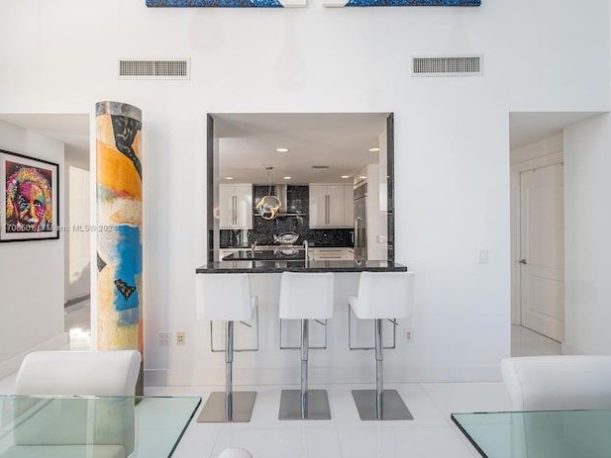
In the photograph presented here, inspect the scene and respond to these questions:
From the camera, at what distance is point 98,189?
2.92 m

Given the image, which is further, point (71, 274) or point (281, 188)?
point (281, 188)

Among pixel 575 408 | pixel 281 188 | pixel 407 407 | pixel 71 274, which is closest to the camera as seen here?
pixel 575 408

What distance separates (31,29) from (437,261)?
12.8ft

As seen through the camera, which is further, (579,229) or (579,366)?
(579,229)

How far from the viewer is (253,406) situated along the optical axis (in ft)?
9.58

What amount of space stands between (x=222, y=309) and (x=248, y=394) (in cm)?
82

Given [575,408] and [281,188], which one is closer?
[575,408]

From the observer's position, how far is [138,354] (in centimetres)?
170

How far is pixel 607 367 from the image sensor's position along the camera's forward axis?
1560 mm

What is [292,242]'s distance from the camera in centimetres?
874

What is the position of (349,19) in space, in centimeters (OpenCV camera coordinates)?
(37, -176, 331)

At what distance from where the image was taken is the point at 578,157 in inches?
144

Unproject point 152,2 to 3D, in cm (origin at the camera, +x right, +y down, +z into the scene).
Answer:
(-125, -186, 324)

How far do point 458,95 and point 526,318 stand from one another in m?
3.16

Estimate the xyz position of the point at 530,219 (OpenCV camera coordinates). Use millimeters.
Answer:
(2746, -121, 4806)

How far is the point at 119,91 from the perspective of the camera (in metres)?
3.29

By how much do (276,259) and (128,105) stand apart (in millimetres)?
1935

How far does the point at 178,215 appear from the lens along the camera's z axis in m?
3.32

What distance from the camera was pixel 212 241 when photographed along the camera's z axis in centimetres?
343

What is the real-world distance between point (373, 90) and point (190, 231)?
1953mm

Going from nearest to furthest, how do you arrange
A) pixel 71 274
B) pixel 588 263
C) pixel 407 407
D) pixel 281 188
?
pixel 407 407 → pixel 588 263 → pixel 71 274 → pixel 281 188

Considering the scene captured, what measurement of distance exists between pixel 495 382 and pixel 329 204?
5.78m
